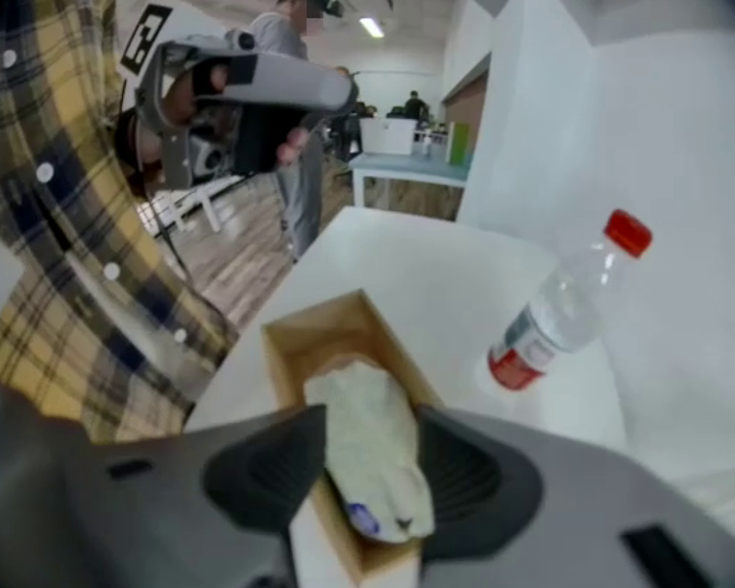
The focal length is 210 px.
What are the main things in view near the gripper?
Table, open box, pale soft item, bottle, another handheld device
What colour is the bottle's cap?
The bottle's cap is red.
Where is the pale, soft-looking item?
It is in the open cardboard box between the gripper's jaws.
Of the spot at (x=525, y=255) and the tissue pack @ (x=360, y=402), which is a longer way from the camera?
the spot at (x=525, y=255)
